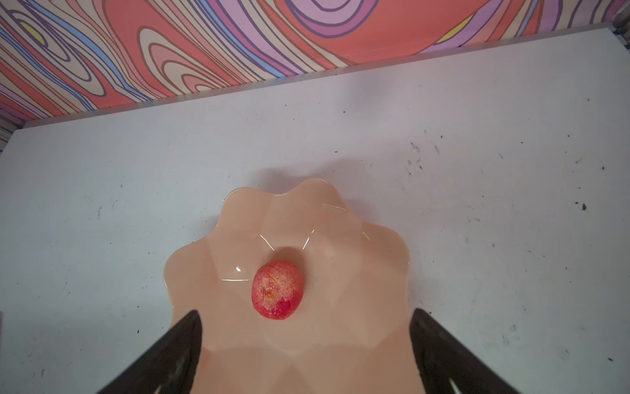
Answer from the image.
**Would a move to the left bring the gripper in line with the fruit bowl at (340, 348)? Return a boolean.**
False

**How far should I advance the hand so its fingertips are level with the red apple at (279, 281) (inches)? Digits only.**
3.9

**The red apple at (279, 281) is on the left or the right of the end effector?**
left

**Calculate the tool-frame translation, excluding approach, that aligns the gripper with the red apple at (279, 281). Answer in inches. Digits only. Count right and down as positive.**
-0.9, 3.2

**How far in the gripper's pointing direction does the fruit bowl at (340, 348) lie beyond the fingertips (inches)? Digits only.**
2.8

